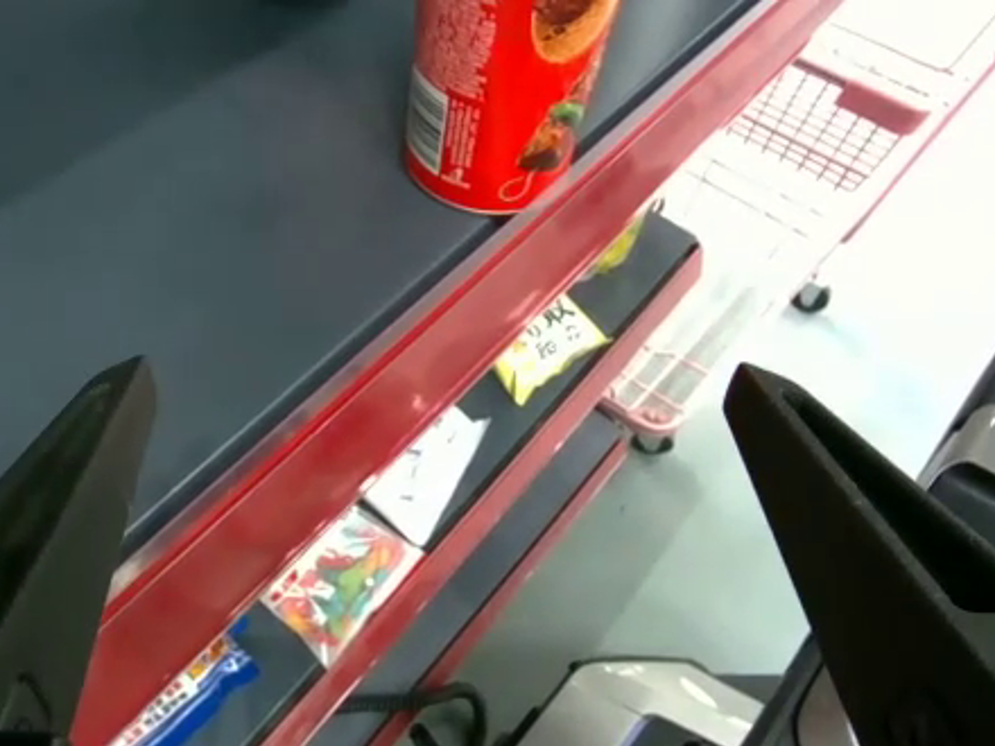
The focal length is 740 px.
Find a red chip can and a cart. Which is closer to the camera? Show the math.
Red chip can: at (509, 53), depth ≈ 23.3 cm
Cart: at (871, 77), depth ≈ 71.2 cm
Comparison: 23.3 < 71.2
Closer to the camera: red chip can
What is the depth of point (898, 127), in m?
0.690
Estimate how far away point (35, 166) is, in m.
0.286
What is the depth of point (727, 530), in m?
1.252
